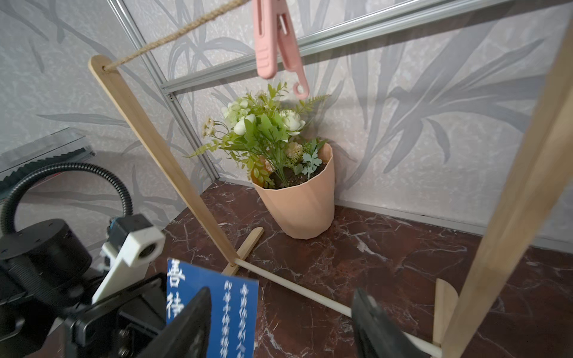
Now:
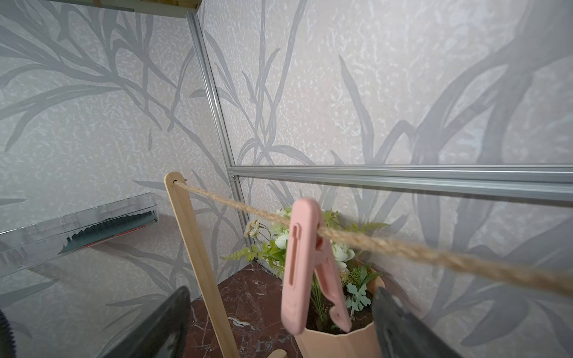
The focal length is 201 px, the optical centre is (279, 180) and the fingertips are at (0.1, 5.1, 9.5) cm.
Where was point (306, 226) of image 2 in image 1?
out of view
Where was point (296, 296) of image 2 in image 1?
[265, 43]
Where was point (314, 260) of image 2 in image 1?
[276, 7]
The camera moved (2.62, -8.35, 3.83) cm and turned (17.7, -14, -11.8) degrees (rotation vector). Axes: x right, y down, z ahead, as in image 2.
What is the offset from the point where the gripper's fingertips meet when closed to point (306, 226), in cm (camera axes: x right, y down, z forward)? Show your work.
In image 1: out of view, so can't triangulate
Depth ≈ 9.2 cm
Right of the camera = (x - centre x) × depth / focal length = (306 - 279) × 9.2 / 201 = 1.2 cm
Down from the camera = (y - centre y) × depth / focal length = (226 - 180) × 9.2 / 201 = 2.1 cm
From the fingertips = (right, down, depth) - fingertips = (1.2, 2.1, 9.2) - (0.1, 5.1, 9.5) = (1.1, -3.0, -0.3) cm
Is that point where the fingertips would close? no
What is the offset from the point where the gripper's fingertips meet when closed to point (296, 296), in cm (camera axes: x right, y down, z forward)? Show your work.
In image 1: (265, 43)
Lens distortion: small, but non-square pixels can throw off triangulation
Depth ≈ 9.3 cm
Right of the camera ≈ 0.8 cm
Down from the camera ≈ 5.0 cm
From the fingertips = (right, down, depth) - fingertips = (0.8, 5.0, 9.3) - (0.1, 5.1, 9.5) = (0.7, -0.1, -0.2) cm
Is that point where the fingertips would close? yes
